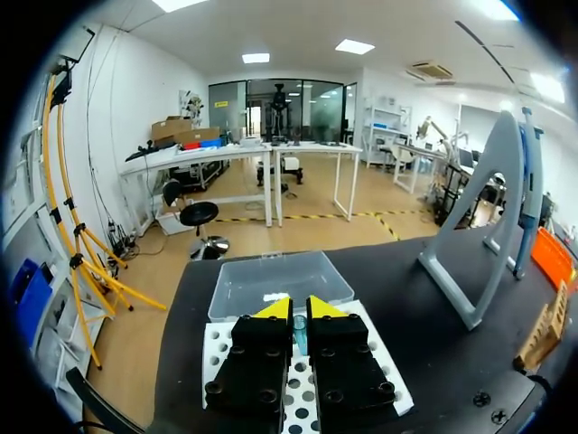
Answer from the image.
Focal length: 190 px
Q1. is pixel (228, 127) further away than 2 m from cam
A1. yes

Q2. is pixel (192, 360) further away than 0.06 m from cam
A2. yes

Q3. is pixel (282, 218) further away than 0.9 m from cam
A3. yes

Q4. is pixel (403, 191) further away than 1 m from cam
A4. yes

